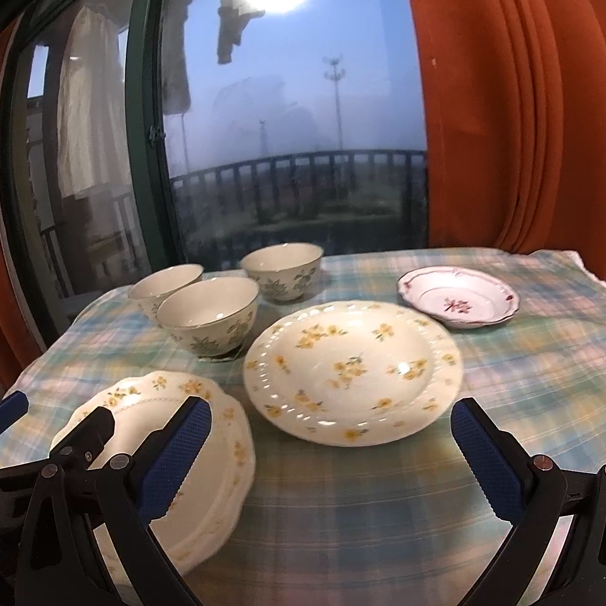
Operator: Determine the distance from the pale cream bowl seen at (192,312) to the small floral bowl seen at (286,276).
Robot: 5.2 in
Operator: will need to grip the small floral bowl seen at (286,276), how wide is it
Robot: 4.0 in
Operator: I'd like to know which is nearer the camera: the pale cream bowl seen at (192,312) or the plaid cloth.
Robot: The plaid cloth
